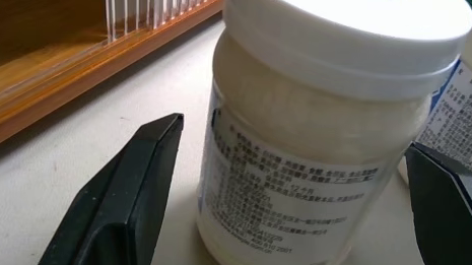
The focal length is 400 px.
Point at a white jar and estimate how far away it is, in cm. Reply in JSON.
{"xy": [338, 44], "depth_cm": 7.0}
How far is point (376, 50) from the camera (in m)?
0.070
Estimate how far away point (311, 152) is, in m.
0.084
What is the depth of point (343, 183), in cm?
9.0
